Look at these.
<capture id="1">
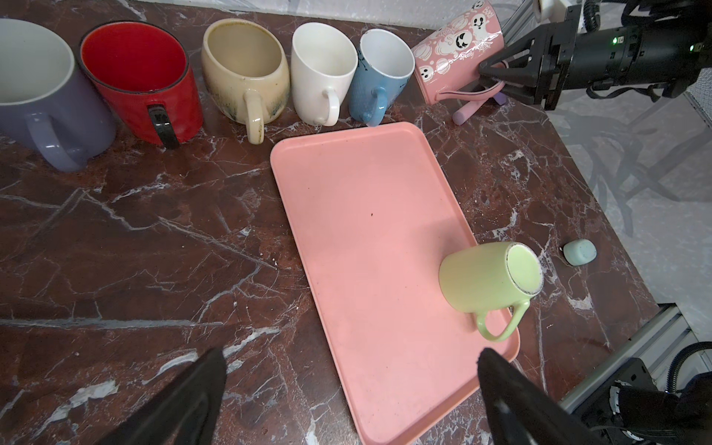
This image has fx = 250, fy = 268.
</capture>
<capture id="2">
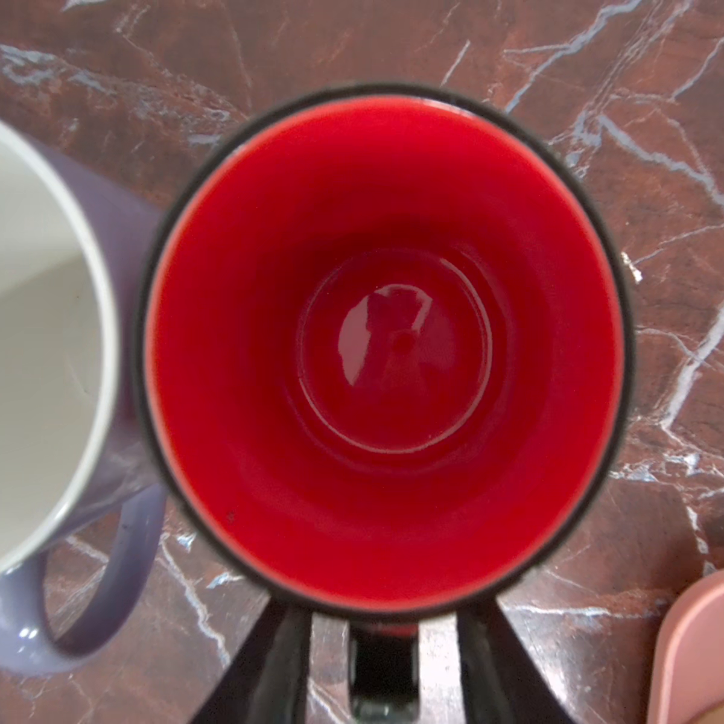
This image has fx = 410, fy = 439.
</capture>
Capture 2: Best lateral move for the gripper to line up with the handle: left.
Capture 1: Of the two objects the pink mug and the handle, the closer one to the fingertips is the handle.
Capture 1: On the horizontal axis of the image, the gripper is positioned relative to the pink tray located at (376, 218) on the left.
